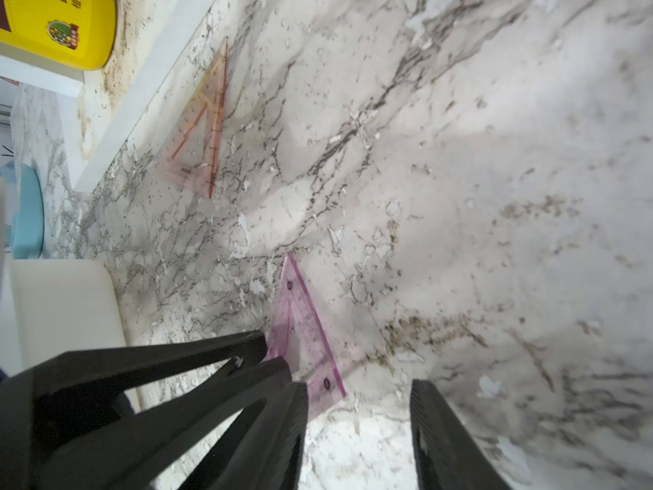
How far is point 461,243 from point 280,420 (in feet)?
0.248

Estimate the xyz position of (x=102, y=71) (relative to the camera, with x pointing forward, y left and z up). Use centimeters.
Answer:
(24.4, 18.4, 13.3)

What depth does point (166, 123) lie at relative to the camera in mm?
217

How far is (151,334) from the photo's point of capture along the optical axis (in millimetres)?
249

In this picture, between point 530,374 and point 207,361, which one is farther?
point 207,361

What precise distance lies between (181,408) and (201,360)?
1.29 inches

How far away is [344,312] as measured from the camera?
0.124 meters

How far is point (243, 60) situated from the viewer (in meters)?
0.159

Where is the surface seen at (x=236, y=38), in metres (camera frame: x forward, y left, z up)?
(0.162, 0.051, 0.110)

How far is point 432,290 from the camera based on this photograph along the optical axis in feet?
0.324

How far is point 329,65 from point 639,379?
0.147 meters

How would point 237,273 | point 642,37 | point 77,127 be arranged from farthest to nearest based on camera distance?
point 77,127 → point 237,273 → point 642,37

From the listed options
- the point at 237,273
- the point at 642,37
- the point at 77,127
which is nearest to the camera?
the point at 642,37

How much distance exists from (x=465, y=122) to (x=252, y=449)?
10.7 cm

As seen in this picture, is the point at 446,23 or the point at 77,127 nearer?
the point at 446,23

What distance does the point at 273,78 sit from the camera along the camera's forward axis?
14.5cm

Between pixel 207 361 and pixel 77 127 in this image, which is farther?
pixel 77 127

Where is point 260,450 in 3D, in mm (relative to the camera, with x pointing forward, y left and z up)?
(66, 15, -44)

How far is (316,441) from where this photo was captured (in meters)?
0.139

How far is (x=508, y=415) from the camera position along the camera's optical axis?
0.085 metres

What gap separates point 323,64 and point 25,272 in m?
0.286

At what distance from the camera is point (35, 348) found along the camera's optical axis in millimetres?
227

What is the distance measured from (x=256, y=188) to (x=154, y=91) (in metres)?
0.136
